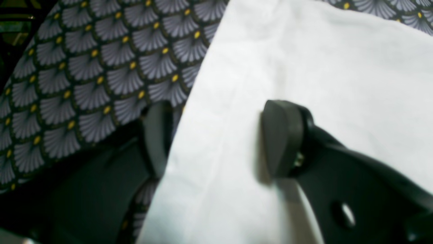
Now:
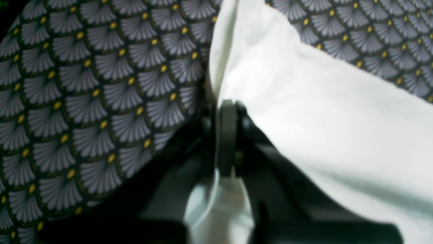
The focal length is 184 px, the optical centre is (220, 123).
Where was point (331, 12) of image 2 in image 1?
out of view
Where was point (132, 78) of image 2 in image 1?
[142, 92]
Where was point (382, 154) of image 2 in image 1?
out of view
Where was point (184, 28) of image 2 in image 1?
[197, 32]
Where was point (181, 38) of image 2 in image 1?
[193, 44]
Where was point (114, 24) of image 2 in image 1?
[126, 37]
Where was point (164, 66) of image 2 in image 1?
[176, 75]
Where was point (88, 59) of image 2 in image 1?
[100, 75]
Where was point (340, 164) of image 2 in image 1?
hidden
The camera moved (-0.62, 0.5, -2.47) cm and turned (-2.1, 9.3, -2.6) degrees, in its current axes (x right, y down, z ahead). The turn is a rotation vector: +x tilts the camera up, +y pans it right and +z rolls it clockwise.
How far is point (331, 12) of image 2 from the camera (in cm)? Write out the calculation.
Match in image 1: out of view, so can't triangulate
Estimated depth ~ 18.0 cm
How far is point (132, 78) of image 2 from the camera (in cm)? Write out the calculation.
Match in image 1: (142, 92)
Lens distortion: small
Without the rotation = (142, 92) rotated by (2.1, -9.3, 2.6) degrees = (105, 77)
Parallax in x = 105 - 132 = -27 px
Pixels from centre = 105 - 220 = -115 px
Depth = (focal length * move right - pixels from centre * move ahead) / parallax = (184 * (-0.62) - (-115) * (-2.47)) / (-27) = (-114.08 - 284.05) / (-27) = -398.13 / (-27) = 14.7 cm
